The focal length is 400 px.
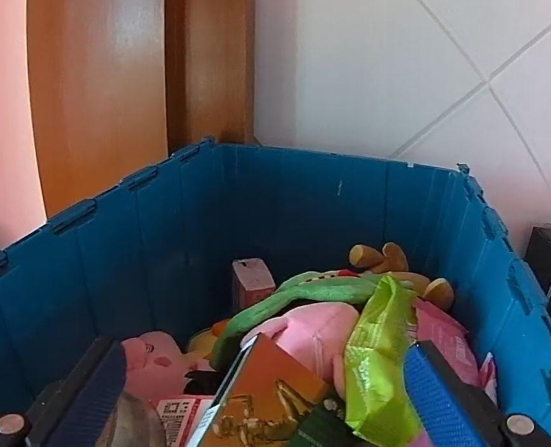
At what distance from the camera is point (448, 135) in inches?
25.88

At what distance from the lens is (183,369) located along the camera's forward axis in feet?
1.158

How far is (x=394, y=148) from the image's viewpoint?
687 millimetres

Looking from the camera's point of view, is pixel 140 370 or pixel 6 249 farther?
pixel 140 370

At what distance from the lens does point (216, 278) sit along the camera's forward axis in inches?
24.19

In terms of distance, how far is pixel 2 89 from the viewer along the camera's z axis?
80.4 cm

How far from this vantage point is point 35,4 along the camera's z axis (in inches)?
21.23

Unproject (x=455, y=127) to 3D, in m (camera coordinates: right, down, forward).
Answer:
(0.323, -0.172, 0.650)

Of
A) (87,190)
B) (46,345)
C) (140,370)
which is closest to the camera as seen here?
(46,345)

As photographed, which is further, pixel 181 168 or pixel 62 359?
pixel 181 168

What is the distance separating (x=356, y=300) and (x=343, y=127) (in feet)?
1.541

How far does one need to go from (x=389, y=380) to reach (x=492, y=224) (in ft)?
0.701

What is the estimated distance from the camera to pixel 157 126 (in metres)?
0.595

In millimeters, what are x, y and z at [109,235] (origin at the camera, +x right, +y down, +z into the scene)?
(-163, 11, 368)

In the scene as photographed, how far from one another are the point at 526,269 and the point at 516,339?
0.186 ft

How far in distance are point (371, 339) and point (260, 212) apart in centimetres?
40.9

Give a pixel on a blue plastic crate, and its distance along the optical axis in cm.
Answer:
(327, 198), 59.1 cm

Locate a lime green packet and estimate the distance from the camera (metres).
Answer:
(375, 359), 0.215 metres

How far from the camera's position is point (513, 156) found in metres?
0.643
